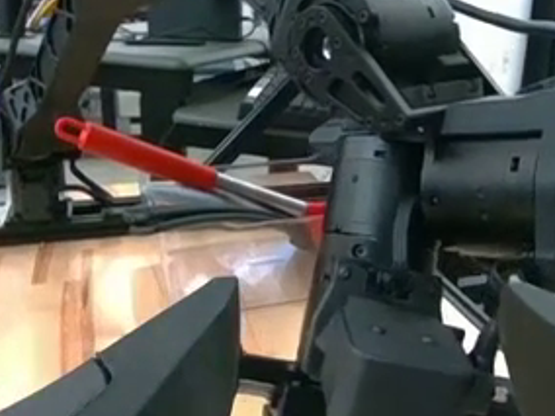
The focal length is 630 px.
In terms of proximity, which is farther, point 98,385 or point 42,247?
point 42,247

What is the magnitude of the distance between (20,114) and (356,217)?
1.394 ft

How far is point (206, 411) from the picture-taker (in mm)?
87

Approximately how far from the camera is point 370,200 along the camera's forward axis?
0.261 m

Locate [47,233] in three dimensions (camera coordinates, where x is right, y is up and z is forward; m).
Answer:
(-0.235, -0.026, 0.663)

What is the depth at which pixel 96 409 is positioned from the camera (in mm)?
64

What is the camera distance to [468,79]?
0.287 metres

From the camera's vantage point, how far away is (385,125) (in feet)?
0.860

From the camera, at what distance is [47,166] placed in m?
0.645

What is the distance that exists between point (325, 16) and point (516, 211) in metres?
0.120

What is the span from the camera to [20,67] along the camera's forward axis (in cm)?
59.9

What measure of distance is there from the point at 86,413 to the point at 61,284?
0.549 metres

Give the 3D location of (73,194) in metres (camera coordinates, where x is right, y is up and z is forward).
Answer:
(-0.221, 0.015, 0.698)

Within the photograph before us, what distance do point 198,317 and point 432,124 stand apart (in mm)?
187

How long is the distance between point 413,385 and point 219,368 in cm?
13.7

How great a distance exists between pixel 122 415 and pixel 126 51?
3.135ft

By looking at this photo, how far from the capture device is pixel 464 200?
0.789 ft

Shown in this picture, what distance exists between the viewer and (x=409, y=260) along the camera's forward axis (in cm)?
25.4

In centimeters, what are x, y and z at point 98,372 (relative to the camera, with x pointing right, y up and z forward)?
(-2.0, -1.9, 7.4)
